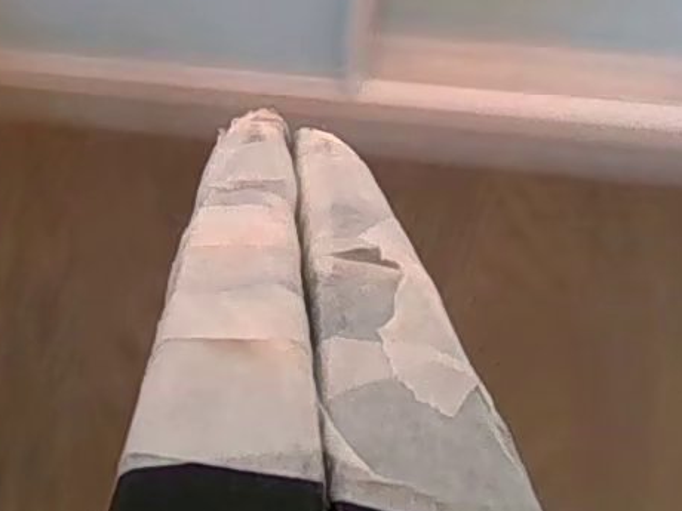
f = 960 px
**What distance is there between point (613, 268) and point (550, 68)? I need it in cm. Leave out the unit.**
18.6

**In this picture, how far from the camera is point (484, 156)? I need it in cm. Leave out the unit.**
76.6

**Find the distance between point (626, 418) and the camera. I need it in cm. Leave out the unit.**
73.4

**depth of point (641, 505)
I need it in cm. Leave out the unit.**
71.9

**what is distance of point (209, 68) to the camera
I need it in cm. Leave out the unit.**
68.5

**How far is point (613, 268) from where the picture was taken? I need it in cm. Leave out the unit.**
76.2

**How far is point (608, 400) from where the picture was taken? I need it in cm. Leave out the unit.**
73.6

